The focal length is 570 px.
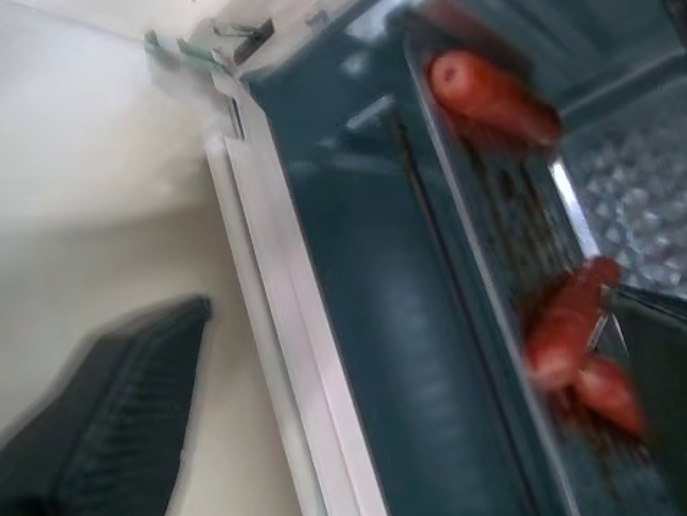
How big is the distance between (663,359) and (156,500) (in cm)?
7.2

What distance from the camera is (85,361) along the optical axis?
0.072m

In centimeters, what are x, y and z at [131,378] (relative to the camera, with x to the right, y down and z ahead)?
(-2.6, 1.5, 7.0)

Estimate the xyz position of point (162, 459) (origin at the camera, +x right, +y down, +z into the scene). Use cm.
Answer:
(-2.4, 2.7, 7.7)

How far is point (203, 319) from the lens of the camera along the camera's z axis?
0.099m

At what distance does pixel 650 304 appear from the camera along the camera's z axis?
3.31 inches

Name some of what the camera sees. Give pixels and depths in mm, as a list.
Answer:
- sausage tray (640,193): 377 mm

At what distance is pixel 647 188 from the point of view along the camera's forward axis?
0.374 meters

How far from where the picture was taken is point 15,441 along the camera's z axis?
2.39 inches

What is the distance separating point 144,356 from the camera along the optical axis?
0.241 feet

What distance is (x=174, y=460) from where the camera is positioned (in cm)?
8.3

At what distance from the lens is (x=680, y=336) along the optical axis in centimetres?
7.3
